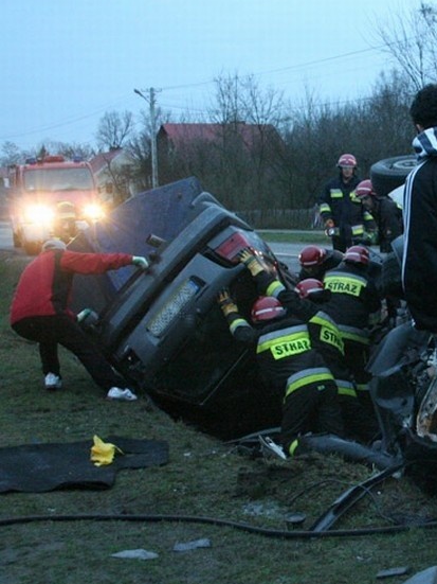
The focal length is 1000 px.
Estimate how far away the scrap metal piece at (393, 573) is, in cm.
391.6
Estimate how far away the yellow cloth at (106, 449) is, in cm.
613.7
